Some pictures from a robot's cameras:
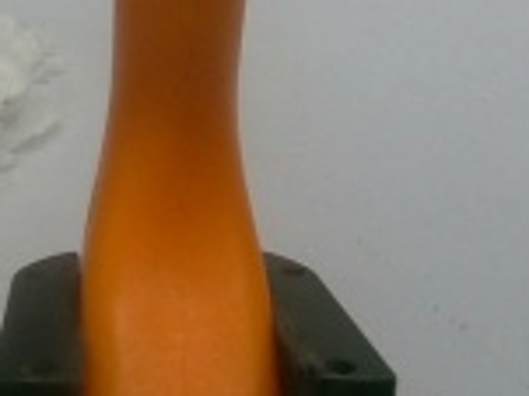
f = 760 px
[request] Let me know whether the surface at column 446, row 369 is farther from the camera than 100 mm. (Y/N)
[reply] Y
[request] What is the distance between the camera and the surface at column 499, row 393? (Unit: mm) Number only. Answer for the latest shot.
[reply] 216
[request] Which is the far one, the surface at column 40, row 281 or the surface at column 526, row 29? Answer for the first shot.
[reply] surface at column 526, row 29
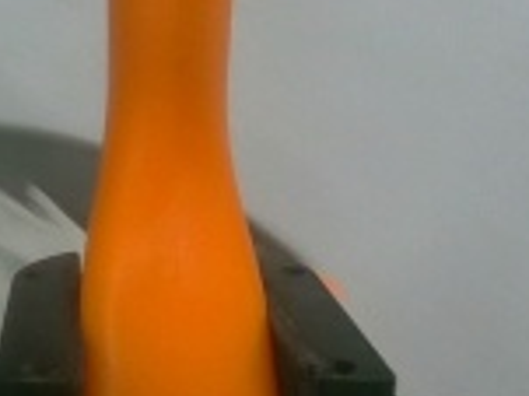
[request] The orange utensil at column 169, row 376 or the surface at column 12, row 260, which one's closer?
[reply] orange utensil at column 169, row 376
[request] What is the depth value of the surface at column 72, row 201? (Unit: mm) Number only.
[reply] 191
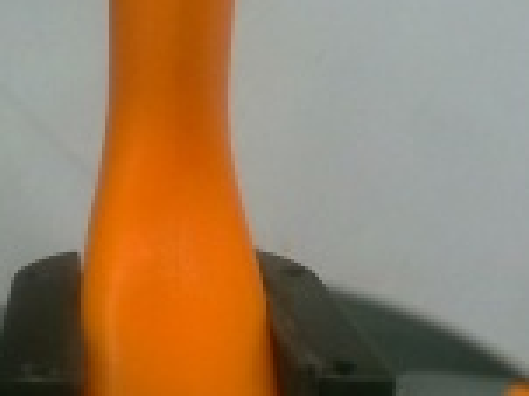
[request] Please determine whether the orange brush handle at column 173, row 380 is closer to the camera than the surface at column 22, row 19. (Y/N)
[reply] Y
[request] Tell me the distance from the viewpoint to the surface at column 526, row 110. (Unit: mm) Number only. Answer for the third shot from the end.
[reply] 304
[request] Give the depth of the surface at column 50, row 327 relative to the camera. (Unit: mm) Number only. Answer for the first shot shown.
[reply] 84
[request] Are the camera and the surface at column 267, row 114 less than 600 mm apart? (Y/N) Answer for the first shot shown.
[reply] Y
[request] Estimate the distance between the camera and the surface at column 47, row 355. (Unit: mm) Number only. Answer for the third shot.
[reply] 75
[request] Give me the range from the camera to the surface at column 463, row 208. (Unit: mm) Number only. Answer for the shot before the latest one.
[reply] 183
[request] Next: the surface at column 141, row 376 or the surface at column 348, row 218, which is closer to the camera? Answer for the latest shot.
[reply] surface at column 141, row 376
